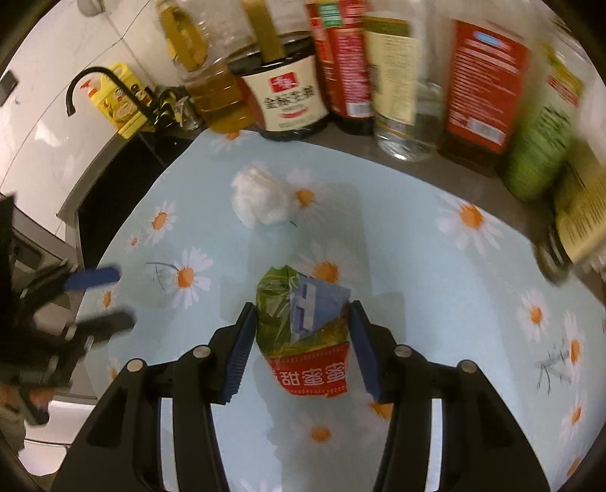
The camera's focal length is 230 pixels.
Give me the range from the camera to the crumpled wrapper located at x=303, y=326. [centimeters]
10.5
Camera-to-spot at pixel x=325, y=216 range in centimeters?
19.0
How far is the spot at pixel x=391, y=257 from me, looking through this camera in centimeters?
16.0
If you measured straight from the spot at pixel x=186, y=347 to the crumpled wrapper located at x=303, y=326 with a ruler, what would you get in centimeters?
12.8
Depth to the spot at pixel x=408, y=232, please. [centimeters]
16.4
